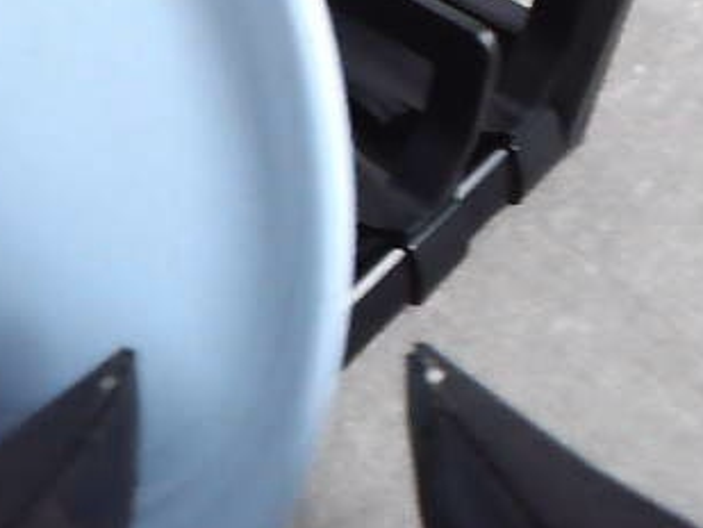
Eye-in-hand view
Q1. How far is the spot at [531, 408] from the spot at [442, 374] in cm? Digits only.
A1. 16.7

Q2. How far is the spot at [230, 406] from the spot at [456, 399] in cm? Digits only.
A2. 5.6

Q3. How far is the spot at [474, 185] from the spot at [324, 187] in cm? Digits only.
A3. 16.7

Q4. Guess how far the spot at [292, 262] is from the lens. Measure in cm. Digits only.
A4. 14.3

